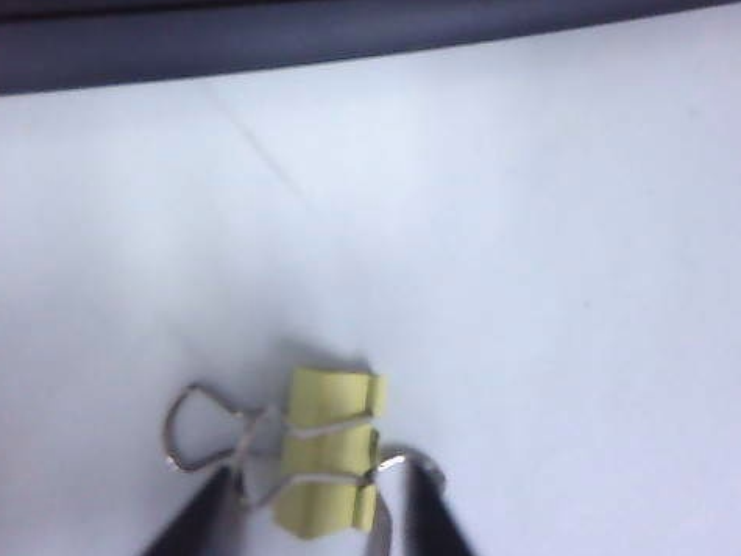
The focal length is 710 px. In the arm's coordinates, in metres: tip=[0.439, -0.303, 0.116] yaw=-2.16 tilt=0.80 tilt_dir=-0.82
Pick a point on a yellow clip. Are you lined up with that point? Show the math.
Yellow clip: at (329, 452)
Going straight down, the gripper lands at: (303, 466)
Error right in the picture ≈ 0.004 m
Error up in the picture ≈ 0.003 m
Picture right, in the arm's axes = (cos(yaw), sin(yaw)) = (cos(-2.16), sin(-2.16)) = (-0.556, -0.831)
Picture up, in the arm's axes = (-sin(yaw), cos(yaw)) = (0.831, -0.556)
Move = error right × picture right + error up × picture up = 0.004 × (-0.556, -0.831) + 0.003 × (0.831, -0.556) = (0.000, -0.005) m
Target = tip + move = (0.439, -0.303) + (0.000, -0.005) = (0.439, -0.308) m
Distance to move = √(0.000² + (-0.005)²) = 0.005 m
Lined up (within 0.02 m)? 0.005 < 0.02, so yes
